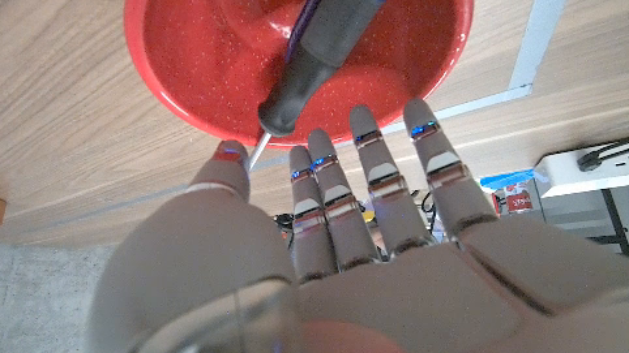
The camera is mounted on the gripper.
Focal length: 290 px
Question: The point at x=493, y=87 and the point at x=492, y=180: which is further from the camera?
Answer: the point at x=492, y=180

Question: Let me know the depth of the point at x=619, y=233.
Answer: 63.1 in

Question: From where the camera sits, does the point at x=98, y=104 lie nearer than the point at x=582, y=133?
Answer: yes

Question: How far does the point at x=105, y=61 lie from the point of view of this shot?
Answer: 8.0 in

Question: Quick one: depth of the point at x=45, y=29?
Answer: 6.9 in

